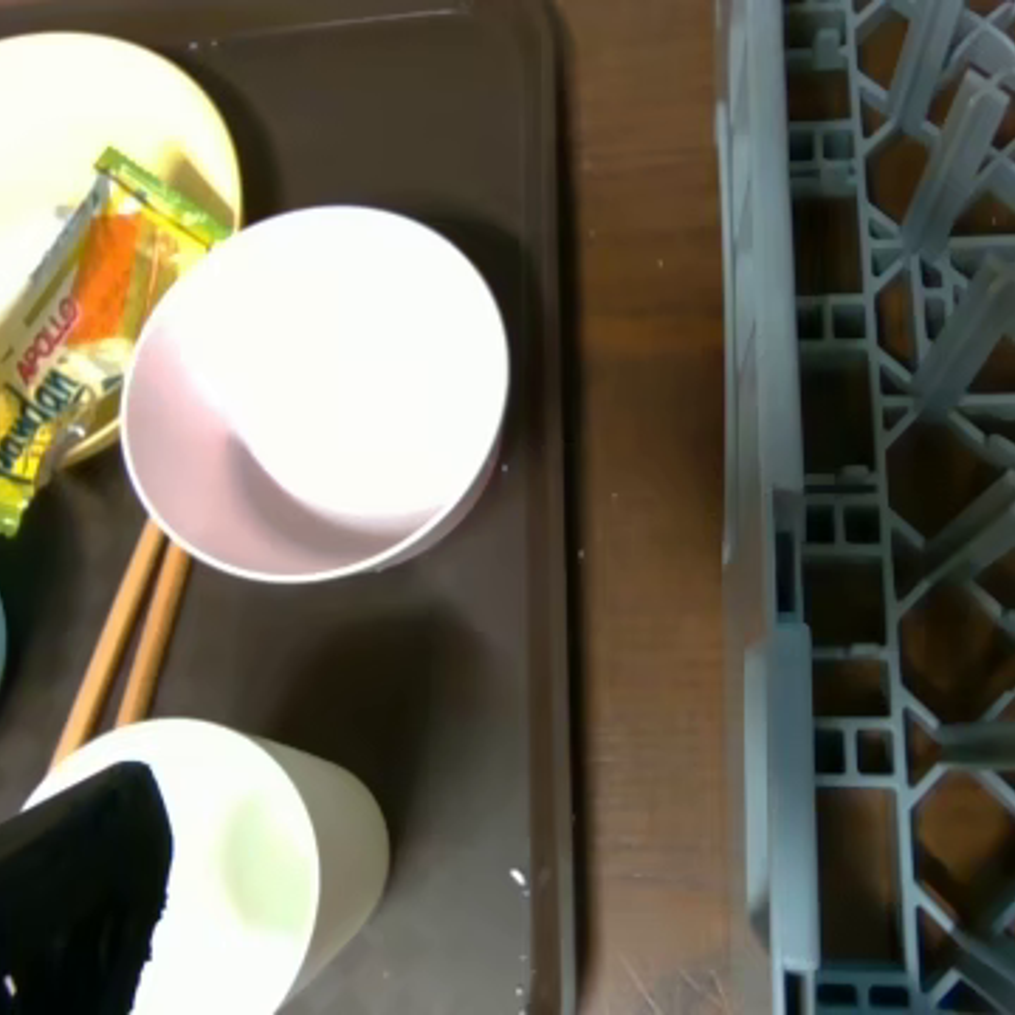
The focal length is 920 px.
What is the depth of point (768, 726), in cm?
18.1
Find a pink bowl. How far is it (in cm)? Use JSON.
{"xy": [317, 382], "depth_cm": 30.9}
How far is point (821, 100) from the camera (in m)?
0.32
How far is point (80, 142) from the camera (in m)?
0.35
